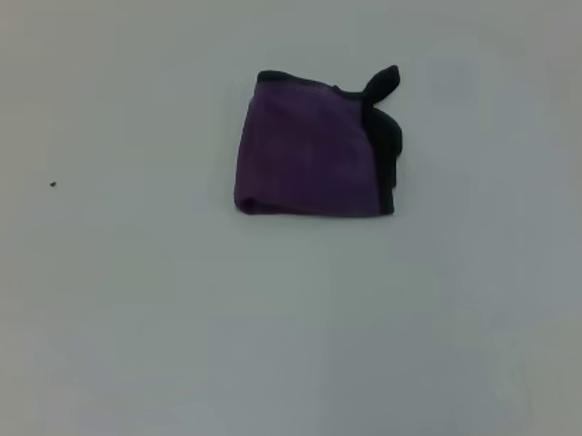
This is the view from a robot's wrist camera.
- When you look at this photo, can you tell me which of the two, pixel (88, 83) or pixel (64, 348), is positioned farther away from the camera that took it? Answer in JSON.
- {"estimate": "pixel (88, 83)"}
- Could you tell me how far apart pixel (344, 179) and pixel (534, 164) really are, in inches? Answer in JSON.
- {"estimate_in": 5.6}
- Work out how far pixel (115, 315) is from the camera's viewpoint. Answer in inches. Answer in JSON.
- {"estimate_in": 21.5}
